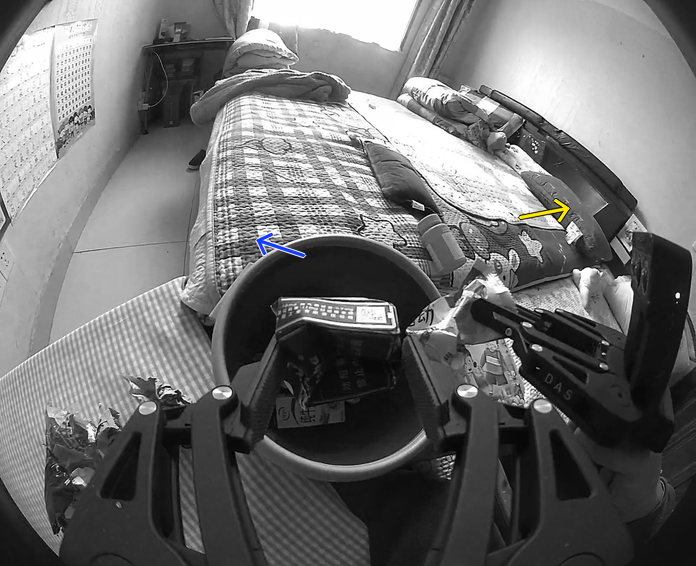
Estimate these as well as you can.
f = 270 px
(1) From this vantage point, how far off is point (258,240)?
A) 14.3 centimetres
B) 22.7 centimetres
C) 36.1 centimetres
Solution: C
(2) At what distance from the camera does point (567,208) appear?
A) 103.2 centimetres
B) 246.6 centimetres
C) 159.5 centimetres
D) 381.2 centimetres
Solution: A
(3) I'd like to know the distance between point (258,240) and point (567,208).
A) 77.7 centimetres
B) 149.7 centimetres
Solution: B
